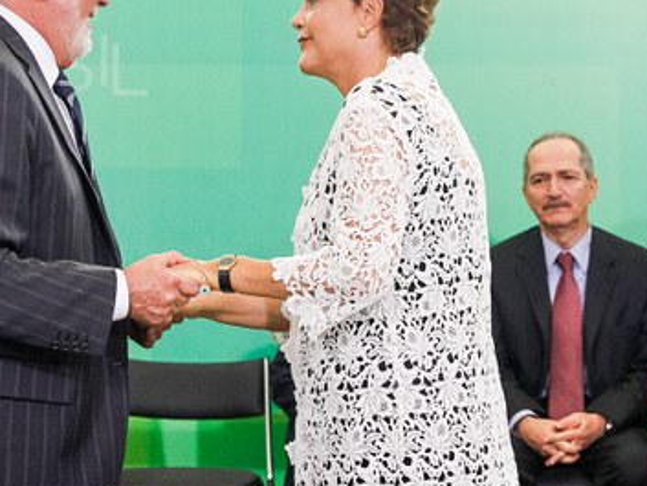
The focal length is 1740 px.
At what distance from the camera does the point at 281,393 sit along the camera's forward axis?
19.8ft

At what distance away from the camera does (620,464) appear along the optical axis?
5.78 m

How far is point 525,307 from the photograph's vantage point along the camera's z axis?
6.09 m

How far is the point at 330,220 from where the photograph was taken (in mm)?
2816

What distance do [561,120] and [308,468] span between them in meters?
3.83

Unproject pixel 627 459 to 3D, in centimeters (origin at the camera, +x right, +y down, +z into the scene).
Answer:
(99, 71, 579)

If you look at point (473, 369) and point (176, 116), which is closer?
point (473, 369)

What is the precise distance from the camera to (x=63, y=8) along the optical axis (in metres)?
2.91

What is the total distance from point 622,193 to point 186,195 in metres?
1.62

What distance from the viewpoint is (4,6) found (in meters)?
2.87

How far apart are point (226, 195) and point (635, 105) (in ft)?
5.09

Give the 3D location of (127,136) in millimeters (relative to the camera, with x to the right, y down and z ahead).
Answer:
(-724, -394, 6393)

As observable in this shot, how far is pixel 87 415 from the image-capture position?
107 inches

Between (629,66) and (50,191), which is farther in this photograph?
(629,66)

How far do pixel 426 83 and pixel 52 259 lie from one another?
706 millimetres

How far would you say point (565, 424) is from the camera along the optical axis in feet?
19.1

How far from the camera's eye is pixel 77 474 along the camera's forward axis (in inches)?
106

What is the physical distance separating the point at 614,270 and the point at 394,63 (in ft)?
10.9

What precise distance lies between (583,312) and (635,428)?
43 centimetres

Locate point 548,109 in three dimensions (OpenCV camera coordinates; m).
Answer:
(0.83, -0.50, 6.52)

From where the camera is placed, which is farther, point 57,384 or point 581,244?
point 581,244
